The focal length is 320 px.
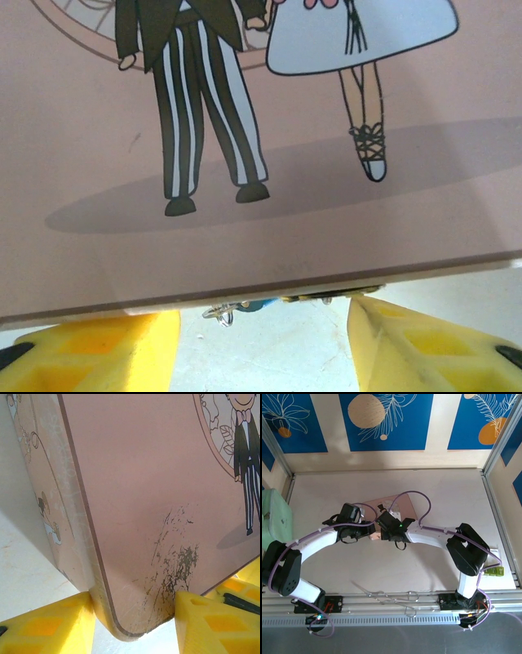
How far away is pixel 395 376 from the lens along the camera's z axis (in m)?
0.062

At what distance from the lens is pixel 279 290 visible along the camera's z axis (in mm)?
61

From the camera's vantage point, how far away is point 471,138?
5.7 cm

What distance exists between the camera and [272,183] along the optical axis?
6.2 centimetres

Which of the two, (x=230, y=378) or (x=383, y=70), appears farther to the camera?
(x=230, y=378)

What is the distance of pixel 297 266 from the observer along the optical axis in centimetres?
6.1

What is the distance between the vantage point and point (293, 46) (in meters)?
0.063

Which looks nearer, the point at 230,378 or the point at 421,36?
the point at 421,36

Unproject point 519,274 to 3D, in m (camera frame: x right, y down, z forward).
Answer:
(0.106, 0.032, 0.130)

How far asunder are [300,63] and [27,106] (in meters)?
0.062

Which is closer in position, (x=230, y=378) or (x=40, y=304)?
(x=40, y=304)

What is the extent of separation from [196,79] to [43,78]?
3.6 centimetres

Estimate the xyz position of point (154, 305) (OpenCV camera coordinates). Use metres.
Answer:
(-0.022, 0.022, 0.065)

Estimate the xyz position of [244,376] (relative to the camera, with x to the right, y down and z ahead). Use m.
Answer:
(-0.007, 0.082, 0.145)

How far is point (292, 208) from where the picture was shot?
0.201 ft

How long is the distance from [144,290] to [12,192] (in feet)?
0.127

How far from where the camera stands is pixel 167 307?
0.065 m

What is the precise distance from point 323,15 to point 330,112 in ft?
0.064

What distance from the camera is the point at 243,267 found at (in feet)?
0.204

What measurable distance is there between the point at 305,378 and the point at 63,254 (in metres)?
0.118

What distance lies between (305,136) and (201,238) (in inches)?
1.13
